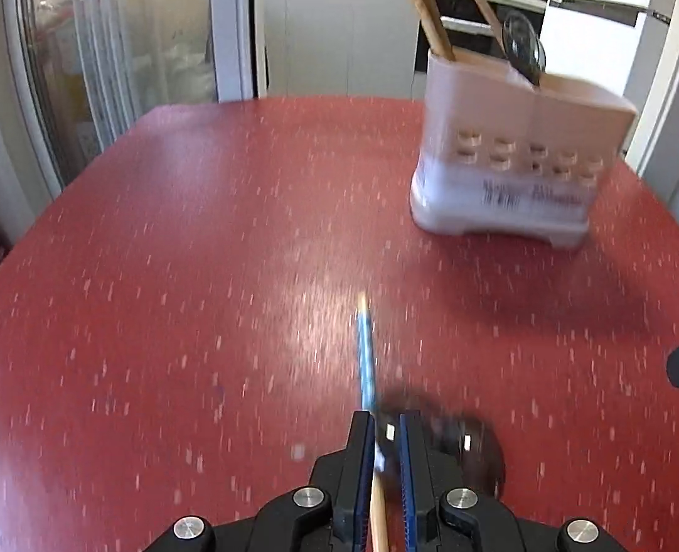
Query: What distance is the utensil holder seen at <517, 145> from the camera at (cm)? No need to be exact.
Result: 23 cm
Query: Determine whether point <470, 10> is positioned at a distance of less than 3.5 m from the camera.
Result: yes
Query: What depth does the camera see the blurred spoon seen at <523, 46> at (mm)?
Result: 225 mm
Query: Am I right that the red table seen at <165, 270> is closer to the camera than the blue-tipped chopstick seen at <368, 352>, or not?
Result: no
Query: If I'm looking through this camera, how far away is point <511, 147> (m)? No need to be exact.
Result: 0.24 m
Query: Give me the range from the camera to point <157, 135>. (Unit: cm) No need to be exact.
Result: 48 cm
